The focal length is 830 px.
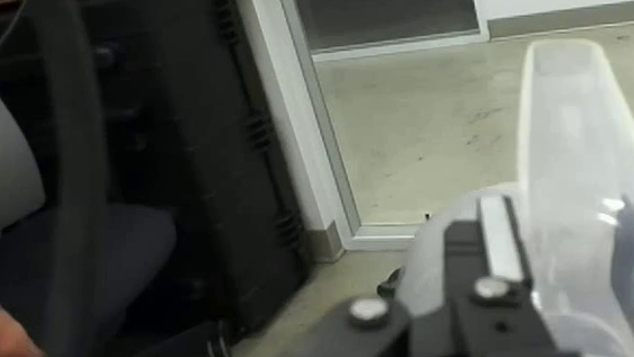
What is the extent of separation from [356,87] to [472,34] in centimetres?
62.4

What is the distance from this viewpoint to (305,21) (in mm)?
2405

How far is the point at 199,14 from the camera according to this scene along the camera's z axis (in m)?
2.064

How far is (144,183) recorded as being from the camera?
210.8 cm

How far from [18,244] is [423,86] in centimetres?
209.7

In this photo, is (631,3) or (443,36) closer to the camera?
(631,3)

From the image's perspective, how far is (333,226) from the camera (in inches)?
96.26

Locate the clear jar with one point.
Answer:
(434, 251)

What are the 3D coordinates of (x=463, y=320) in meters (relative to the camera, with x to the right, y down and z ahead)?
(0.021, 0.021, 0.120)

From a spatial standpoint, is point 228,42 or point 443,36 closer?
point 228,42

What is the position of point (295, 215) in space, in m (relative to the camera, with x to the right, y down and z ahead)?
(-0.057, 0.106, 2.397)

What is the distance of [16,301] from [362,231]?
1108 millimetres

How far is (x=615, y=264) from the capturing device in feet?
0.494

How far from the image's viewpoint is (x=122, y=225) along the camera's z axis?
70.89 inches

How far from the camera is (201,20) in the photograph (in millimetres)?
2062

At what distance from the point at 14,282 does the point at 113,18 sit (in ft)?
2.009

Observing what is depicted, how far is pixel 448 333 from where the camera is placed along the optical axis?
12.4 centimetres

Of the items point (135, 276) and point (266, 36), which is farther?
point (266, 36)
